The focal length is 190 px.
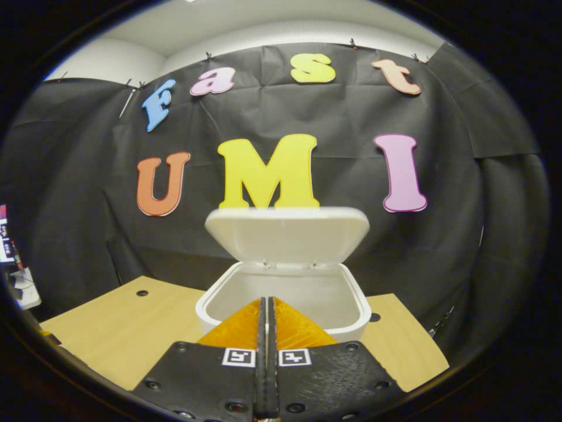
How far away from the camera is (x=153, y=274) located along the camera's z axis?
0.705 meters

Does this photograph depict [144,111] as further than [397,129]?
Yes

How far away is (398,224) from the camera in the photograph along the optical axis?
0.537 metres

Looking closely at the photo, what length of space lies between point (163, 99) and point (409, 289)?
5.016 feet

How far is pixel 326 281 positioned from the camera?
30.2 cm

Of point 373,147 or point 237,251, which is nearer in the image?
point 237,251

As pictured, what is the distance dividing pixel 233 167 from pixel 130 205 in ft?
1.874

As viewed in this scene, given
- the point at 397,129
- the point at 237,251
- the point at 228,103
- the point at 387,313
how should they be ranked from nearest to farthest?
the point at 237,251 → the point at 387,313 → the point at 397,129 → the point at 228,103

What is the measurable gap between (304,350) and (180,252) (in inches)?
29.11

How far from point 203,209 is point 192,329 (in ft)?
1.580

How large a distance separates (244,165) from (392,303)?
0.794m

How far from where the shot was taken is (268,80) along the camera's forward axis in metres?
0.609

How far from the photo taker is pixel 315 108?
1.924 feet

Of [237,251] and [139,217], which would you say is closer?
[237,251]

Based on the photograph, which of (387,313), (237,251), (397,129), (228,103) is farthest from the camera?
(228,103)

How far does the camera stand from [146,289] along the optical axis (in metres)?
0.593

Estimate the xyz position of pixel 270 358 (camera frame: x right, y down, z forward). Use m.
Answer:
(-0.003, 0.082, 0.064)

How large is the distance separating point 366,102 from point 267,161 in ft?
1.550

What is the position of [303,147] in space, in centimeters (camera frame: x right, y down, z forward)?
(7.8, -24.0, 59.4)

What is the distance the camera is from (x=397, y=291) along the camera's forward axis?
1.858ft

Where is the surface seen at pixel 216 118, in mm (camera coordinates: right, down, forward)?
(-256, -431, 643)

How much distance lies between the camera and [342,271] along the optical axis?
0.291 meters

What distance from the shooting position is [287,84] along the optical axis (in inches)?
23.53
